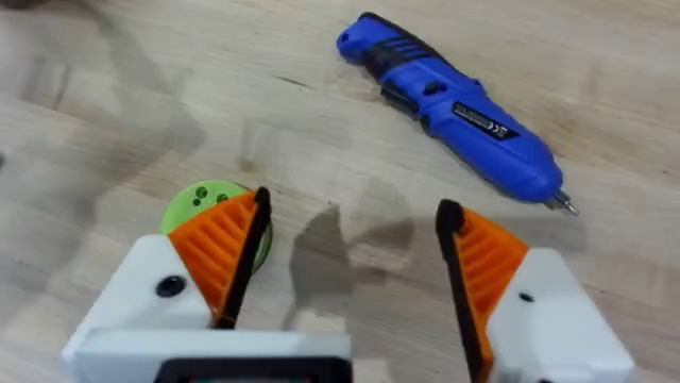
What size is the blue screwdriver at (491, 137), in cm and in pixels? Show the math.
Actual size ≈ 21.9 cm
Edge pixels: (350, 25), (570, 200)
Size in pixels = √((570 − 350)² + (200 − 25)²) = 281 px
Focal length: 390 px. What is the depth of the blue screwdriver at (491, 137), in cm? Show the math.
Distance from the camera = focal length × actual size / size in pixels = 390 × 21.9 / 281 = 30.4 cm
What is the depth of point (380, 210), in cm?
32.1
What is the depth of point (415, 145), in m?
0.325
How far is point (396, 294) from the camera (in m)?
0.310
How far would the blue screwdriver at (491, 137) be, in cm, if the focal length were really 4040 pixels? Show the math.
Distance from the camera = focal length × actual size / size in pixels = 4040 × 21.9 / 281 = 314.9 cm
